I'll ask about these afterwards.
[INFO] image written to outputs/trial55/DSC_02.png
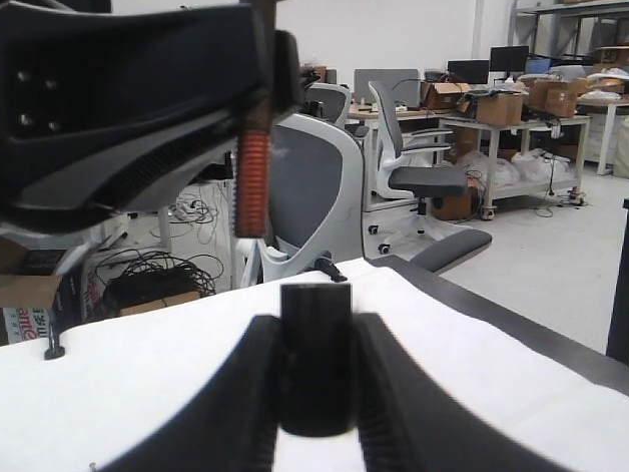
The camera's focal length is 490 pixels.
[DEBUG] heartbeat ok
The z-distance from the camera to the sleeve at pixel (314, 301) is 0.1 metres.
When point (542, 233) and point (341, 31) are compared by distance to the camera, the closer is point (542, 233).
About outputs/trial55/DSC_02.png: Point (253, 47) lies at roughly 0.1 metres from the camera.
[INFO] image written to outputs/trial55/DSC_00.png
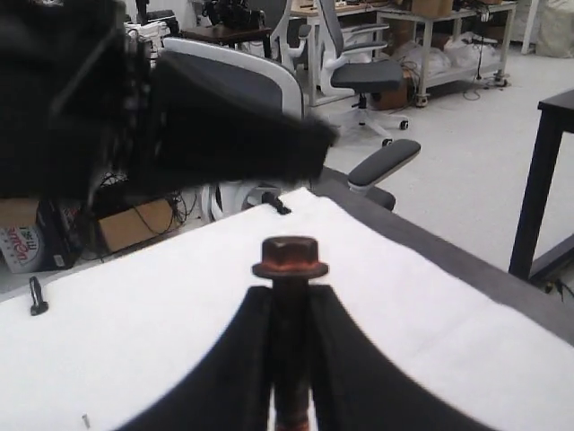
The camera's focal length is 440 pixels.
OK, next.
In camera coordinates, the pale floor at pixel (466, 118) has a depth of 3.1 metres.
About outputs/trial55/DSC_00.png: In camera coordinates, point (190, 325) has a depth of 0.6 metres.
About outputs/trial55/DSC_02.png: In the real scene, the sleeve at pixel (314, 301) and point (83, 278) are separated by 2.0 metres, point to point.
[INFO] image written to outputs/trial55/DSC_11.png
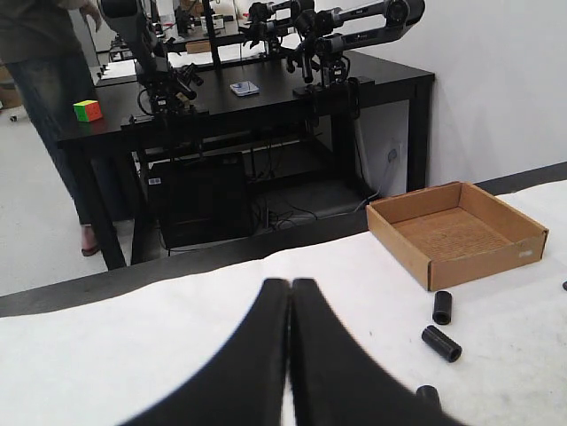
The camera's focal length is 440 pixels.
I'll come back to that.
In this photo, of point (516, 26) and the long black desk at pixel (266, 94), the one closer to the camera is point (516, 26).
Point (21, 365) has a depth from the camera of 0.5 metres.
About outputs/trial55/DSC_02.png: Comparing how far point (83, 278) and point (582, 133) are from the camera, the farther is point (582, 133).
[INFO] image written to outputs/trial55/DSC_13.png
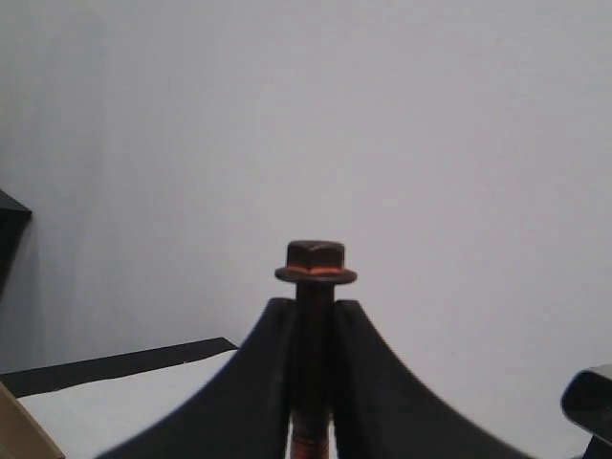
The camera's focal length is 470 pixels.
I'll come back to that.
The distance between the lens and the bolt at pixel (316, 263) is 0.1 metres.
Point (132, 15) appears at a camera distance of 1.2 metres.
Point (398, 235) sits 0.8 metres from the camera.
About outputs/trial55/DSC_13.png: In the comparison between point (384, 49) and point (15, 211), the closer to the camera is point (384, 49).
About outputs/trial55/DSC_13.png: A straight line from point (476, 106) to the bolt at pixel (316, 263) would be 0.7 metres long.
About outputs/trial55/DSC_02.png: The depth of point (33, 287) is 1.7 metres.
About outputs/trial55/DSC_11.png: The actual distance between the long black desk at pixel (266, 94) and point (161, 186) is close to 0.7 metres.
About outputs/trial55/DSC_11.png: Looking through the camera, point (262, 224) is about 2.1 metres away.
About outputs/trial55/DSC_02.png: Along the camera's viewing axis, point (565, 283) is 2.4 metres out.
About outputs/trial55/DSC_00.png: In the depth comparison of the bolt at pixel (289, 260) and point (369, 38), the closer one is the bolt at pixel (289, 260).
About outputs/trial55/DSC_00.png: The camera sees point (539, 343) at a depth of 0.5 metres.
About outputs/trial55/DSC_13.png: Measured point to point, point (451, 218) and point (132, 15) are 0.9 metres apart.
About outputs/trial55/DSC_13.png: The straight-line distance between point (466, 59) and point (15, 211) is 1.2 metres.
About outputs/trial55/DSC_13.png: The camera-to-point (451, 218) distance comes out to 0.7 metres.
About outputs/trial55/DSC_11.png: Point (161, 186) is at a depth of 1.9 metres.
